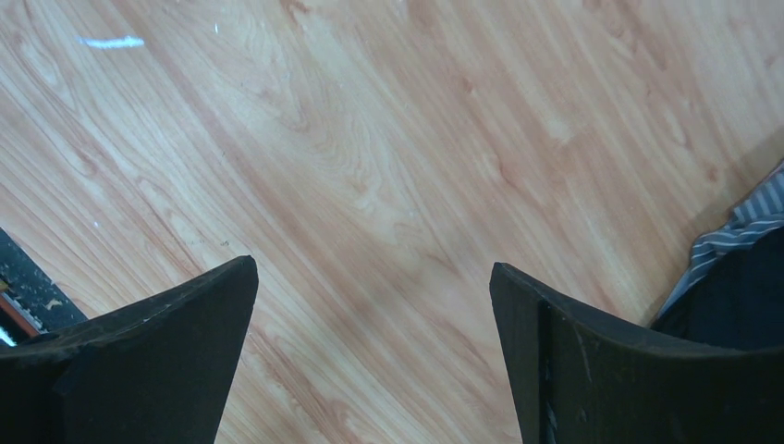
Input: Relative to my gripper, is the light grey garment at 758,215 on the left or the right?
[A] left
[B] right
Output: [B]
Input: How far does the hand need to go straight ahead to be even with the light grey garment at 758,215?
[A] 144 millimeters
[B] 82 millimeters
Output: [B]
